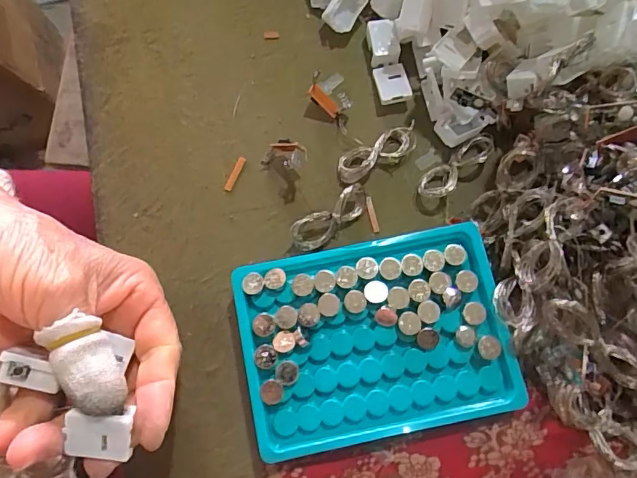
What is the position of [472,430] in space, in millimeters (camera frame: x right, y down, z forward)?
(78, 97, 234)

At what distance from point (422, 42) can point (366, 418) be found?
0.697 ft

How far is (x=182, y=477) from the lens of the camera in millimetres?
238

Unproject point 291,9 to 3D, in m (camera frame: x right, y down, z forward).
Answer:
(-0.017, -0.147, 0.297)

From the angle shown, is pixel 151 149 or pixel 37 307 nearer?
pixel 37 307

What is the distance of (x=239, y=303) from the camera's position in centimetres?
23.5

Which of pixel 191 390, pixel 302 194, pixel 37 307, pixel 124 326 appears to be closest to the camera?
pixel 37 307

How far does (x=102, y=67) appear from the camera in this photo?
0.290 meters

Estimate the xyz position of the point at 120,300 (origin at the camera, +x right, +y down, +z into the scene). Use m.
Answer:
(-0.094, 0.029, 0.219)

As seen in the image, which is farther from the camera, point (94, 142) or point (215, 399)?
point (94, 142)

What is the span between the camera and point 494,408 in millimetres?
225

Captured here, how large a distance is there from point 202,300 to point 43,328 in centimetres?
8.6

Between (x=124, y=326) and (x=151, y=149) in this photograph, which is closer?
(x=124, y=326)

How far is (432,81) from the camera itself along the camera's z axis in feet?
0.910

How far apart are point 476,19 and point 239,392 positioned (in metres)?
0.236

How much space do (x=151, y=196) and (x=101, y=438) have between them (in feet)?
0.440

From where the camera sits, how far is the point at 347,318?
238 mm

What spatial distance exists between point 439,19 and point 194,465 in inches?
10.95

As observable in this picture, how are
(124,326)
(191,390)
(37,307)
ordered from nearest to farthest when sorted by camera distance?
(37,307) < (124,326) < (191,390)

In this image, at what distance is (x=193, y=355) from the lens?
0.252 meters

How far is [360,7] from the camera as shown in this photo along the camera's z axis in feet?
0.938

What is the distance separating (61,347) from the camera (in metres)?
0.187

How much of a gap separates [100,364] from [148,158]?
0.435 feet
